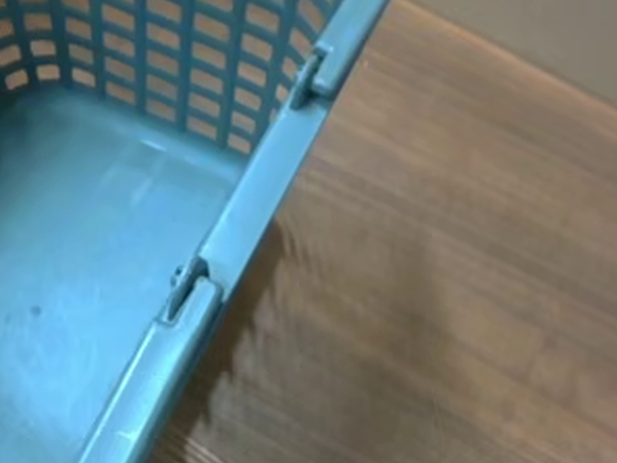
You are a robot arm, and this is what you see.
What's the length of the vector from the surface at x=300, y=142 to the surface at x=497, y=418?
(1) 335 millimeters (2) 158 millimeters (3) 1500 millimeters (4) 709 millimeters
1
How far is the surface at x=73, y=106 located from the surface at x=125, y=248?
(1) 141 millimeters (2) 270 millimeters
1
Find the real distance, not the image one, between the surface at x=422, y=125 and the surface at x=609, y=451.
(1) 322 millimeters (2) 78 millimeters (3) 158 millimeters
1
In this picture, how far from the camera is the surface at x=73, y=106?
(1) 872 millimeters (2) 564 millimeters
2
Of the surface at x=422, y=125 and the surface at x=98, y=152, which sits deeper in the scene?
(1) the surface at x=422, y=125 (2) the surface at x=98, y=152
1
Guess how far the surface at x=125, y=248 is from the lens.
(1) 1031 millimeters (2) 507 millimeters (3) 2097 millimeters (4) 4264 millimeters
2
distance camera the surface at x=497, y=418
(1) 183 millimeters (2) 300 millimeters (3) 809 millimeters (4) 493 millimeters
4
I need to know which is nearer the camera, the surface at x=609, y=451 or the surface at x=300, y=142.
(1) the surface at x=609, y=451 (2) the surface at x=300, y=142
2
